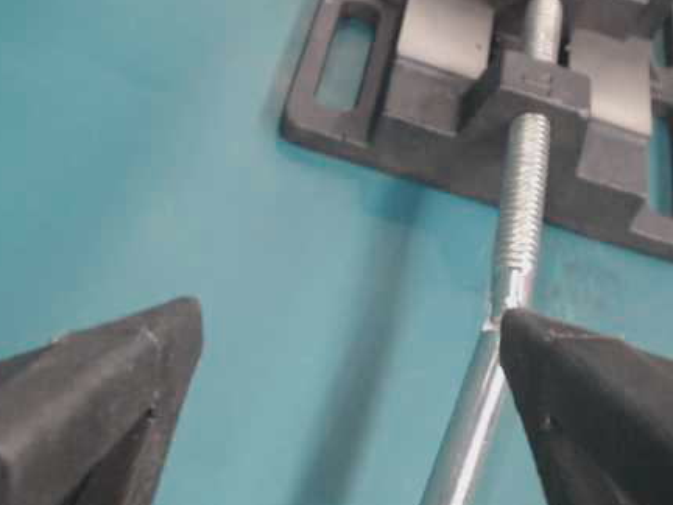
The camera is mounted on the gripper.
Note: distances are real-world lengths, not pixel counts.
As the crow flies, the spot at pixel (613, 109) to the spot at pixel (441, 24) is 0.072 meters.
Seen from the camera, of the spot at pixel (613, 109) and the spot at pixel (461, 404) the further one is the spot at pixel (613, 109).
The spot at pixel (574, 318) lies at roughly 0.341 meters from the camera.
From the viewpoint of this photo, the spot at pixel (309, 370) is 0.300 meters away.
